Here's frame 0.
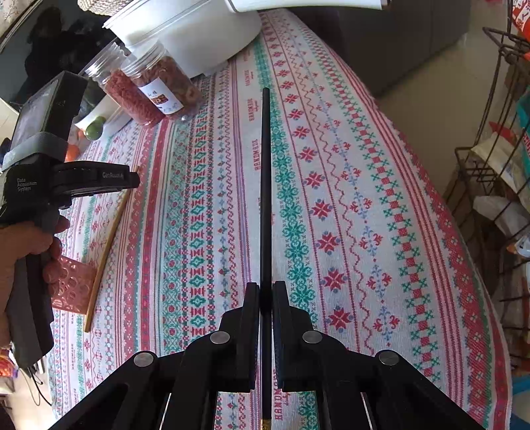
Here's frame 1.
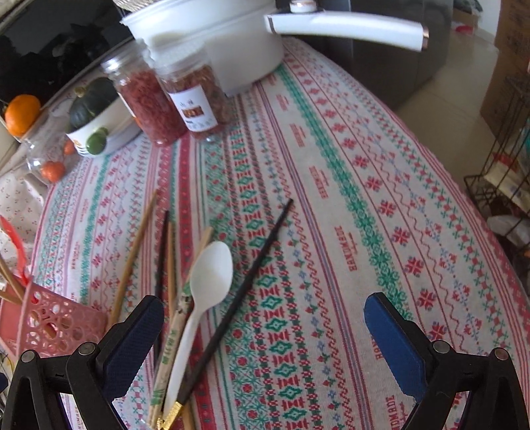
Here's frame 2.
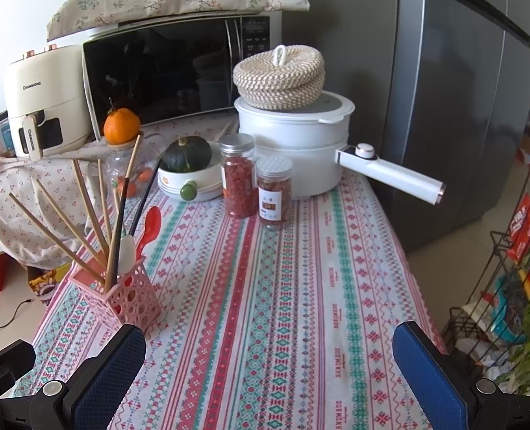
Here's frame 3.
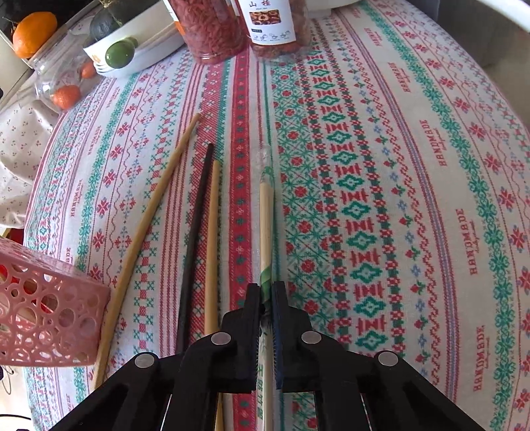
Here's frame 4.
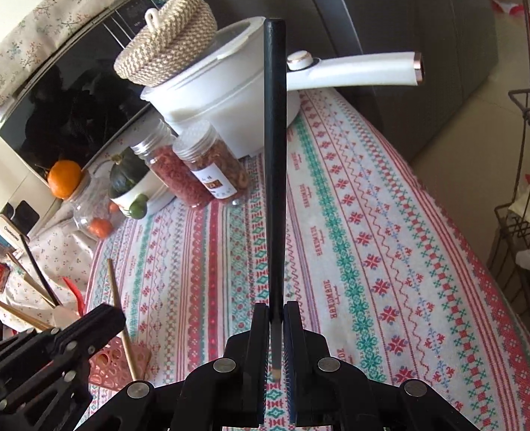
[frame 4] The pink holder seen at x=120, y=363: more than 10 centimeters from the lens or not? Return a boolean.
true
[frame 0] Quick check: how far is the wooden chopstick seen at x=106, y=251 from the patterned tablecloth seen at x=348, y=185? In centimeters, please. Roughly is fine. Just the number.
29
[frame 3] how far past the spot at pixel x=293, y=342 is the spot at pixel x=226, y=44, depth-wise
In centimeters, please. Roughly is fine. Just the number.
11
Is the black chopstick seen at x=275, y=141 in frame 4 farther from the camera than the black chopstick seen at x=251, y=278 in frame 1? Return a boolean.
false
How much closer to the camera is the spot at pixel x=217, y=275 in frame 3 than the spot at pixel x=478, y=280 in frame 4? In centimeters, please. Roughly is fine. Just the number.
5
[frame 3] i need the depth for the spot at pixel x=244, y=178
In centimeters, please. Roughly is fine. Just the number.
15
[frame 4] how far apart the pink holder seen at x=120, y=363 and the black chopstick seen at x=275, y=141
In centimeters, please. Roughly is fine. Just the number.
32
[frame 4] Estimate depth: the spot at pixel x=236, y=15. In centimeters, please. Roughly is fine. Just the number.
55
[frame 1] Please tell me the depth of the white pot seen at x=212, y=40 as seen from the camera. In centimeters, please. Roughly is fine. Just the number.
23
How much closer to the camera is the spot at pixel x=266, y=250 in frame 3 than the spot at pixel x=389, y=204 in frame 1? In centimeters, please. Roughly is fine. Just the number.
7
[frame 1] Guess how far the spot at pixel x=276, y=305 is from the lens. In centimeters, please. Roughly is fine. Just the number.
18
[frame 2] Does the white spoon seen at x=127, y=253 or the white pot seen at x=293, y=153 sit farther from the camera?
white pot
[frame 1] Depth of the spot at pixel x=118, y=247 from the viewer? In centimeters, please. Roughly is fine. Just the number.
24
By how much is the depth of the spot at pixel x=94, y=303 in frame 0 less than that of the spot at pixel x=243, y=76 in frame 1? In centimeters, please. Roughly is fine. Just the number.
5
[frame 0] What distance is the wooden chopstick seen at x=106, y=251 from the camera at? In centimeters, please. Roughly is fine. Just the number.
26
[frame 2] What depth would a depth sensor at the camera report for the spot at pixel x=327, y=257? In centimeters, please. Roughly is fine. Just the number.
45
